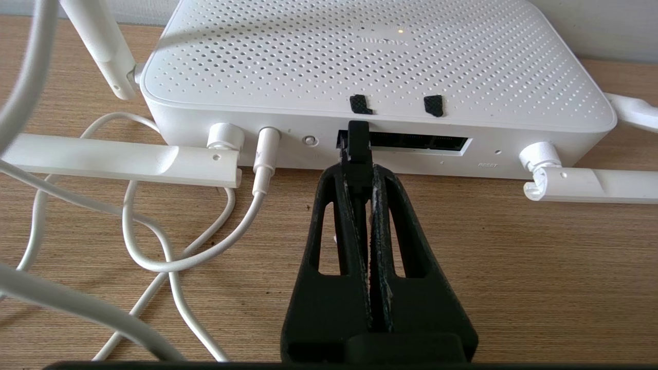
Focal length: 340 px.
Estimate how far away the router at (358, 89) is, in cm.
14.6
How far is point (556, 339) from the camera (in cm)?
12.1
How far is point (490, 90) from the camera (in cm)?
14.3
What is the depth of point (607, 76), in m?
0.239
